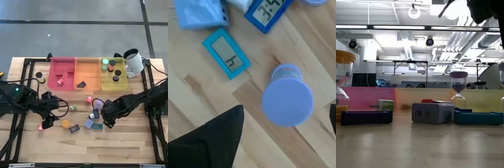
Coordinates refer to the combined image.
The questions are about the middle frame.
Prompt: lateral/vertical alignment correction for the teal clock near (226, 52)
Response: Left 7.8 centimetres, up 2.4 centimetres.

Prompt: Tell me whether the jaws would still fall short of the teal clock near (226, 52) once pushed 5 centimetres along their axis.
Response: Yes.

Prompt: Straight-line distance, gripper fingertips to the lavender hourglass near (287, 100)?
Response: 1.6 centimetres.

